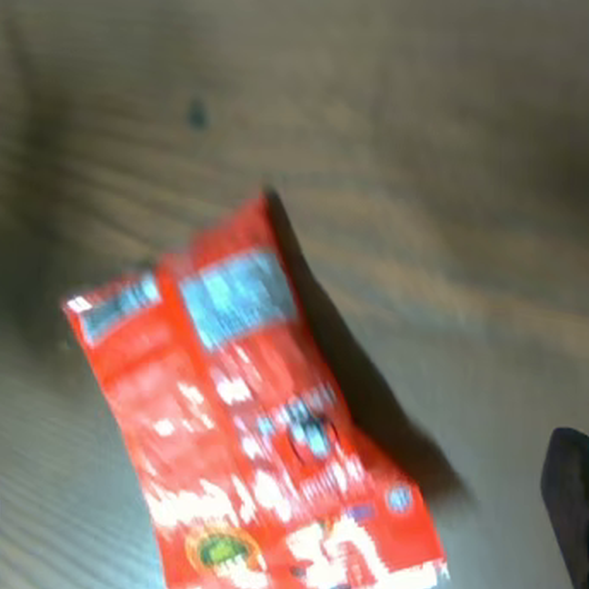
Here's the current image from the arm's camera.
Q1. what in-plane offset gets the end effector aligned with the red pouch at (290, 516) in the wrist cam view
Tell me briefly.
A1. Just 0.5 inches to the right and 3.9 inches down.

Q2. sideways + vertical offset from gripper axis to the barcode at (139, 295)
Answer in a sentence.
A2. The alignment correction needed for the barcode at (139, 295) in the gripper frame is 2.0 inches to the left and 1.3 inches down.

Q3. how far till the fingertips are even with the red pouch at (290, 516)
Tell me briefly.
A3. About 3.4 inches along the axis.

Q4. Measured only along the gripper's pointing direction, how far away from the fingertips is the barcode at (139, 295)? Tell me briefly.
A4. 5.7 inches more.

